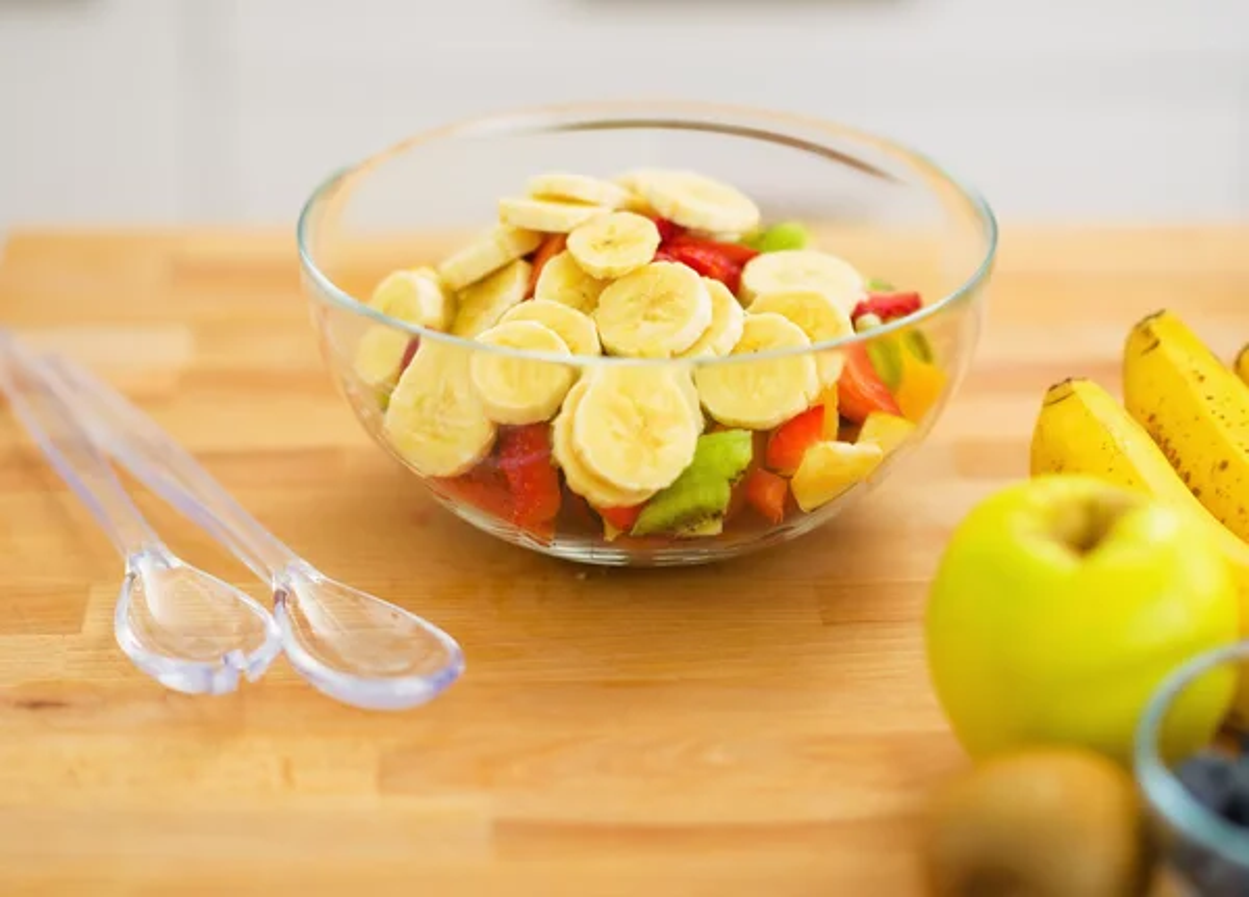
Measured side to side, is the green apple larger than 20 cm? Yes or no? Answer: No
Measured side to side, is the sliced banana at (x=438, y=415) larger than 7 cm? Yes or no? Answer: No
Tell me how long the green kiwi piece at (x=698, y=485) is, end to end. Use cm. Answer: 4.3 cm
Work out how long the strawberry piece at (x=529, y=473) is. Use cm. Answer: 3.1 cm
